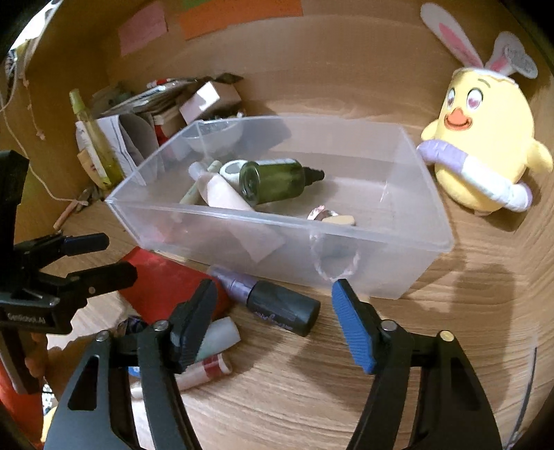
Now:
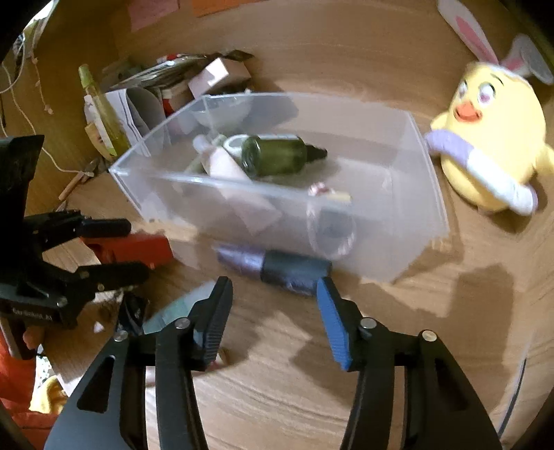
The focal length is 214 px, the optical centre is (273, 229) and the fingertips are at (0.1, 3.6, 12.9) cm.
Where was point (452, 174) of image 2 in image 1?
[447, 182]
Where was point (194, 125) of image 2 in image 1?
[187, 151]
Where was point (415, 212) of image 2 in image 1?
[417, 227]
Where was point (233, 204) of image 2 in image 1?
[235, 232]
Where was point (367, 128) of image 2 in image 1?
[362, 146]
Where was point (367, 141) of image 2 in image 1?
[363, 159]
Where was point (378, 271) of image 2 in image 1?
[384, 287]
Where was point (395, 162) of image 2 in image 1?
[392, 177]
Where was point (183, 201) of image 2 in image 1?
[182, 231]
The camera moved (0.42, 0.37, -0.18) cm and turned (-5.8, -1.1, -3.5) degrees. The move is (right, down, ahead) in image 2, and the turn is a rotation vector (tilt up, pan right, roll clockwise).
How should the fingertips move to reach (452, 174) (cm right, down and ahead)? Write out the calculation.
In image 1: (447, 182)
Lens distortion: too large to triangulate
Depth ≈ 16.7 cm
Right of the camera ≈ 19.6 cm
Down from the camera ≈ -6.0 cm
From the fingertips = (right, down, depth) - fingertips = (19.6, -6.0, 16.7) - (0.1, 3.6, 12.9) = (19.5, -9.6, 3.8) cm
Between the fingers? no
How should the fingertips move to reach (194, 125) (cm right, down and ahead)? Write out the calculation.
In image 1: (187, 151)
Lens distortion: too large to triangulate
Depth ≈ 24.0 cm
Right of the camera ≈ -10.2 cm
Down from the camera ≈ -13.5 cm
From the fingertips = (right, down, depth) - fingertips = (-10.2, -13.5, 24.0) - (0.1, 3.6, 12.9) = (-10.3, -17.1, 11.1) cm
Between the fingers? no
